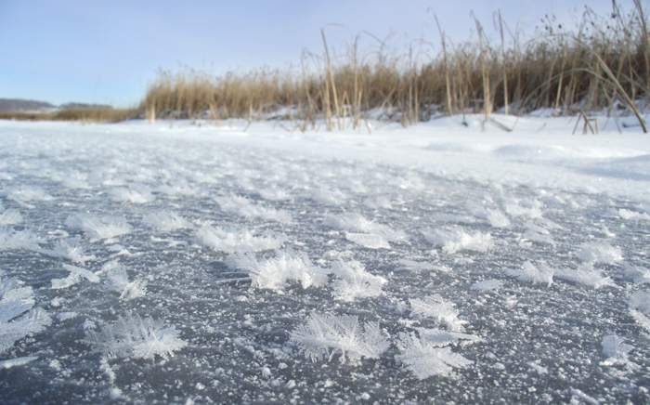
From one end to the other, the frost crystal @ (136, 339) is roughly 0.043 meters.
